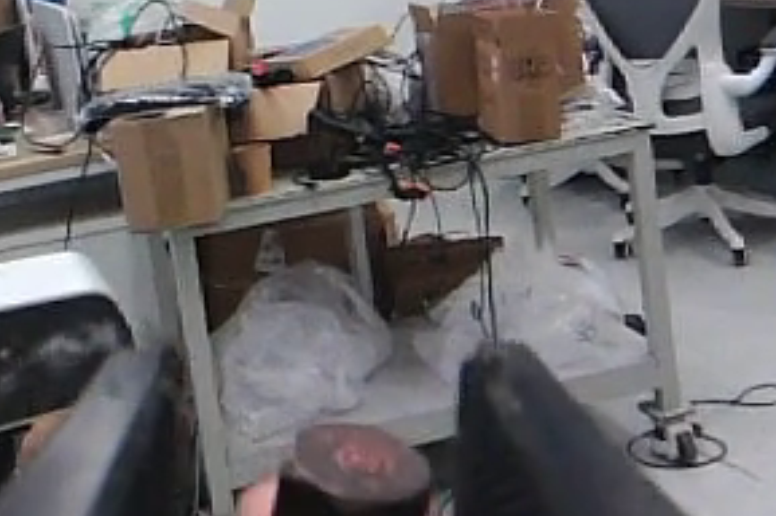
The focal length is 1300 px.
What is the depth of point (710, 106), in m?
3.61
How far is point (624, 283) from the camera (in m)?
3.28
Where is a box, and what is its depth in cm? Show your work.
Pixel: (173, 157)
Edge pixels: (164, 114), (180, 226)
Span in the image = sqrt((180 - 164)**2 + (226 - 114)**2) = 113 px
Physical span ~ 19.9 cm
Depth = focal length * physical span / span in the image = 1300 * 19.9 / 113 = 228.9 cm
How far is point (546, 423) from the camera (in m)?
0.10
